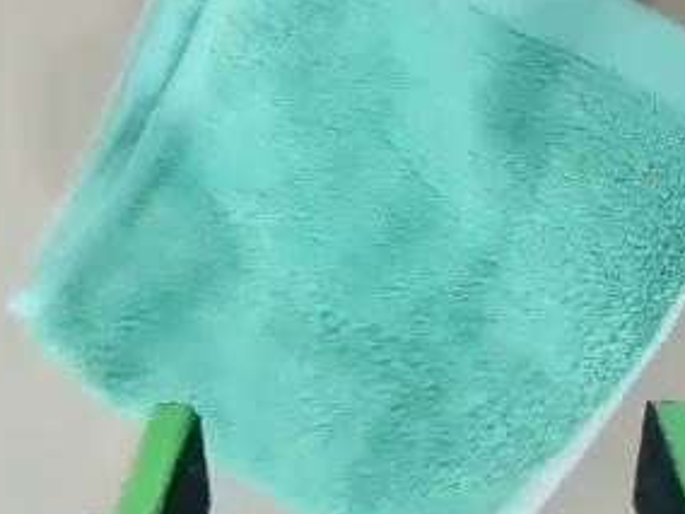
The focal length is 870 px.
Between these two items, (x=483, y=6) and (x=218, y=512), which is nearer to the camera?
(x=483, y=6)

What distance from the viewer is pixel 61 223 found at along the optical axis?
27.5 cm

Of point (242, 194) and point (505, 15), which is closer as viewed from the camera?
point (505, 15)

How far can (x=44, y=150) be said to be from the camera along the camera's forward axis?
0.314 m

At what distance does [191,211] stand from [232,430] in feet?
0.234

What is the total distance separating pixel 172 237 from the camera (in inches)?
10.43

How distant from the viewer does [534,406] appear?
0.239 metres

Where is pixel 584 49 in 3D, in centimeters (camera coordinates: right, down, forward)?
(5.8, -4.9, 20.0)

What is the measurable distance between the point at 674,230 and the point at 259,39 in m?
0.120

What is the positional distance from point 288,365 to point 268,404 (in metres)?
0.015

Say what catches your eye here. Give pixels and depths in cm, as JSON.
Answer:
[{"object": "green towel", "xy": [391, 191], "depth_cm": 23.7}]

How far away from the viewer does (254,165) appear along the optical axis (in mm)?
248

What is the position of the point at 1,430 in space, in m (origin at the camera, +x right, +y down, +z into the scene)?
(-0.155, 0.080, 0.373)

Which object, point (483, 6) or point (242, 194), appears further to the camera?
point (242, 194)

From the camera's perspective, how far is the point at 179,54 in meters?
0.251

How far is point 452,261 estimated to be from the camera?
23.7 cm

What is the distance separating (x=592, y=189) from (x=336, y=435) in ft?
0.364

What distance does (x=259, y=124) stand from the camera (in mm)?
242
